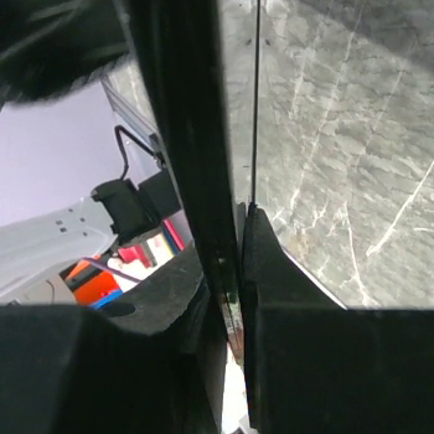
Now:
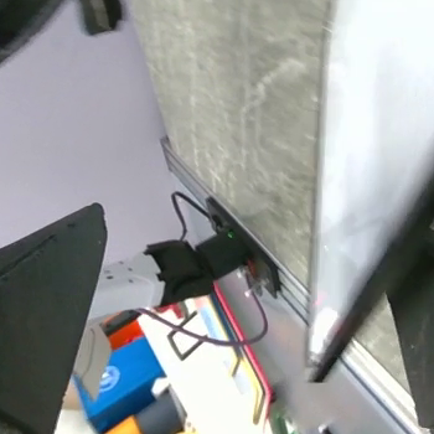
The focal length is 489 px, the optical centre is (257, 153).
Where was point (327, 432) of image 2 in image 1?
hidden
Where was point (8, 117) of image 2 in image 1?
out of view
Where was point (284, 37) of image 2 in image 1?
out of view
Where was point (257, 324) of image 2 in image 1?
hidden
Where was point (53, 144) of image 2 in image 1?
out of view
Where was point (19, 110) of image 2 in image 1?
out of view
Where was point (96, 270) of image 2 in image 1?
on the gripper
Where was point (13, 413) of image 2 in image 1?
on the gripper
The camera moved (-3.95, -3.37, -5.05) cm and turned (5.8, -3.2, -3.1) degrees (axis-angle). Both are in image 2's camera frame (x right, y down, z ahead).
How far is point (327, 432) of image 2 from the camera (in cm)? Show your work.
Same point in image 1: hidden, so can't triangulate
Depth by eye ≈ 78.1 cm
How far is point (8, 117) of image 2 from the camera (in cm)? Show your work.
Same point in image 1: out of view, so can't triangulate
Depth by eye ≈ 77.4 cm
